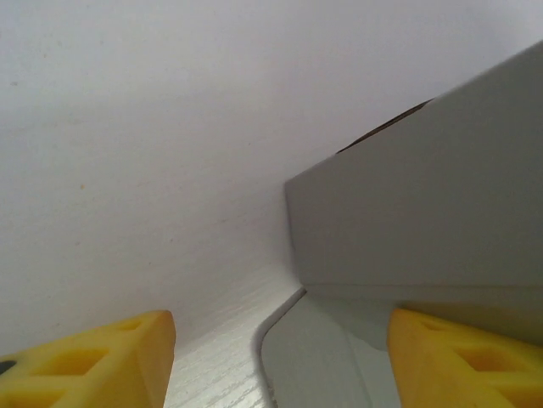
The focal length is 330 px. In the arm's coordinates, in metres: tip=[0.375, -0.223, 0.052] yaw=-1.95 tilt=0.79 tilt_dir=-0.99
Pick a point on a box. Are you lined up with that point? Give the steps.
Box: at (424, 195)
Going straight down, the gripper lands at: (231, 312)
Error right in the picture ≈ 0.018 m
Error up in the picture ≈ 0.033 m
Picture right, in the arm's axes = (cos(yaw), sin(yaw)) = (cos(-1.95), sin(-1.95)) = (-0.370, -0.929)
Picture up, in the arm's axes = (-sin(yaw), cos(yaw)) = (0.929, -0.370)
Move = error right × picture right + error up × picture up = 0.018 × (-0.370, -0.929) + 0.033 × (0.929, -0.370) = (0.024, -0.029) m
New position = tip + move = (0.375, -0.223) + (0.024, -0.029) = (0.399, -0.252) m
Length of the move = √(0.024² + (-0.029)²) = 0.038 m
Lined up (within 0.02 m)? 0.038 ≥ 0.02, so no
